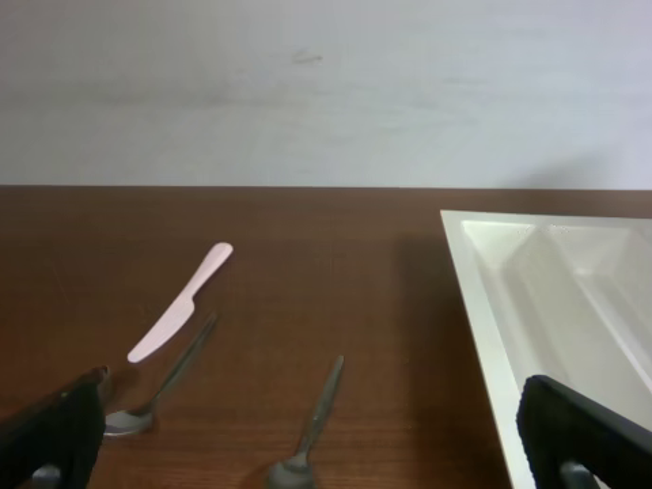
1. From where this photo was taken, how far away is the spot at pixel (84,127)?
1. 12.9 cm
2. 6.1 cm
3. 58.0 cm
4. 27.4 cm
3
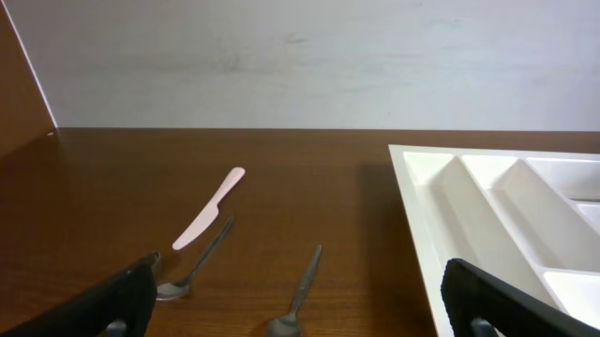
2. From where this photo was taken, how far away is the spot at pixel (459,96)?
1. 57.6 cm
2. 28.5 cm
1
